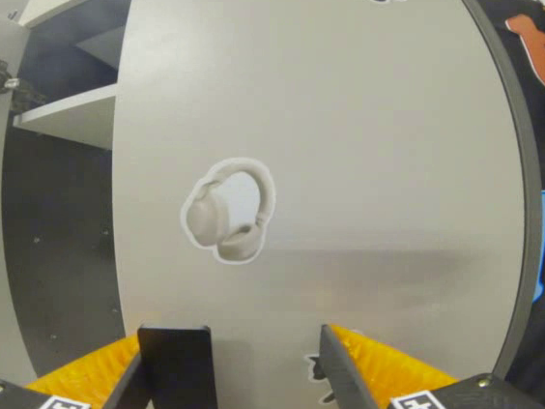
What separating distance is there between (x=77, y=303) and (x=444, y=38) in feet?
1.744

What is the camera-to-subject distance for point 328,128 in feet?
0.496

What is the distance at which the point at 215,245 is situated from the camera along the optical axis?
150 mm

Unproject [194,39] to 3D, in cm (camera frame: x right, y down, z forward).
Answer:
(-4.4, -11.3, 15.8)

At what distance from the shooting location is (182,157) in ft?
0.504

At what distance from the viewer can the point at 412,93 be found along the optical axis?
0.150m

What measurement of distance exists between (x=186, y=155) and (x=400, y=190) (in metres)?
0.112

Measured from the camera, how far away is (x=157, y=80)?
6.20 inches

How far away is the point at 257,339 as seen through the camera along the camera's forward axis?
0.147 metres

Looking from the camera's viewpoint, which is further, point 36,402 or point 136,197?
point 136,197

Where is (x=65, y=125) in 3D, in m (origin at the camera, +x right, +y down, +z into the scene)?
(-0.247, -0.109, 0.302)

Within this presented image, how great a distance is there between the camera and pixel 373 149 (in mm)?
149

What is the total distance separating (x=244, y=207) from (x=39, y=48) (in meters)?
0.395

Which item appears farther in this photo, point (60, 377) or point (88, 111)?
point (88, 111)

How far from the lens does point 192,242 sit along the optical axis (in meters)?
0.151

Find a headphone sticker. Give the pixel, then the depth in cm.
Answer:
(227, 210), 15.1 cm

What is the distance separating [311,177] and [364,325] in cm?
9.0

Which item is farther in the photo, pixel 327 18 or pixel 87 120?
pixel 87 120
